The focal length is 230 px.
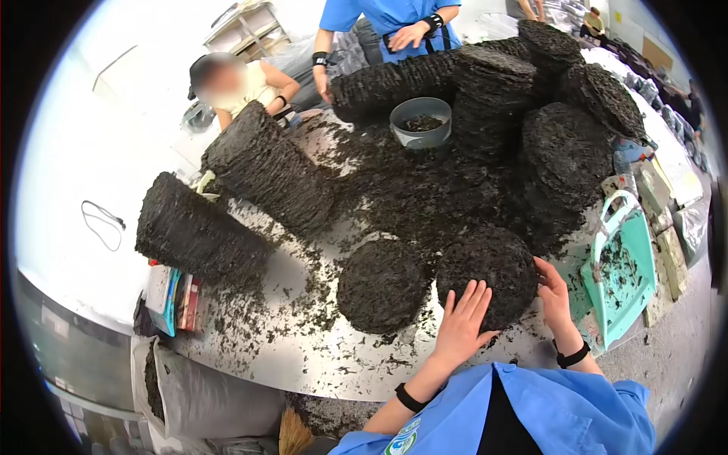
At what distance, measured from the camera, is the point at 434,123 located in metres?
0.748

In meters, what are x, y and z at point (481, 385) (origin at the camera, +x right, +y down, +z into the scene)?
(0.152, 0.208, 0.250)

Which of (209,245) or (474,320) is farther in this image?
(209,245)

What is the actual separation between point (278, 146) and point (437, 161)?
439 mm

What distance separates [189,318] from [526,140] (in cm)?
131.2

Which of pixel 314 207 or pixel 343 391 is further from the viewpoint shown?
pixel 314 207

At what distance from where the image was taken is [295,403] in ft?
3.792

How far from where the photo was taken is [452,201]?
1.881 feet

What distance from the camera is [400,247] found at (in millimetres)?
526

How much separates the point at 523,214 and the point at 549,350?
33.3 cm

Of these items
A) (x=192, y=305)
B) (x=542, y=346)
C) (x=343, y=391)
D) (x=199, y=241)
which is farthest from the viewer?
(x=192, y=305)

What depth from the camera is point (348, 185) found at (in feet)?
2.411

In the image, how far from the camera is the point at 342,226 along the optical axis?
689 mm

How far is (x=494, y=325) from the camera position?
364 mm

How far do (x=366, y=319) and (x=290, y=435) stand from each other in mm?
1200

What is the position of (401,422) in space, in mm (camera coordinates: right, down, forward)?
(49, 310, 294)

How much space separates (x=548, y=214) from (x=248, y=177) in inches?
27.71

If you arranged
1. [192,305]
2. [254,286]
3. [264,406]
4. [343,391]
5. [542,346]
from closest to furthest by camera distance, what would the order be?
[542,346] → [343,391] → [254,286] → [192,305] → [264,406]

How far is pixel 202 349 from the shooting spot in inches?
27.12

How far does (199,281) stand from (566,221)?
1.326m

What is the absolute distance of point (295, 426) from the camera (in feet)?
3.310

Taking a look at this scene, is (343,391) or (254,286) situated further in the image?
(254,286)

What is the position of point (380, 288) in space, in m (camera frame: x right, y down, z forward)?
(0.019, 0.115, 0.502)
